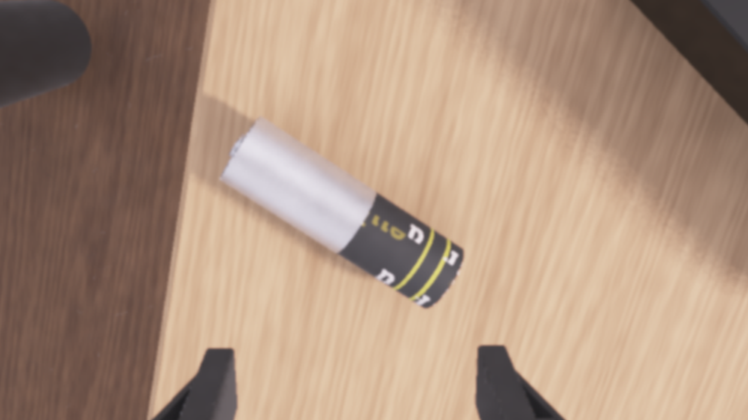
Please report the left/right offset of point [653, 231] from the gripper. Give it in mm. Right by 90 millimeters
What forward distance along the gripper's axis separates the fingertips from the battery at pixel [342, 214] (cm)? 5 centimeters
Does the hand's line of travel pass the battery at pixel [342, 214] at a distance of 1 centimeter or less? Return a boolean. False
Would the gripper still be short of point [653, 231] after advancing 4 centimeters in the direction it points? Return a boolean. True
